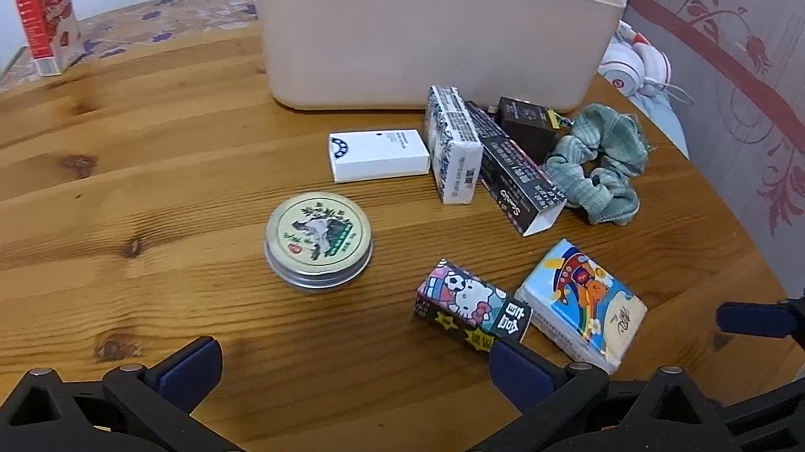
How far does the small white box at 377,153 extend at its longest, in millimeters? 61 mm
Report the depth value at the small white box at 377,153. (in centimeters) 25.4 cm
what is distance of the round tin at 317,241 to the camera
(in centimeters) 20.1 cm
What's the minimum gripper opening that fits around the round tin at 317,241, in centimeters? 5.2 cm
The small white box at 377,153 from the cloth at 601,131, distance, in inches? 6.3 in
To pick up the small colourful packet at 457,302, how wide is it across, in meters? 0.029 m
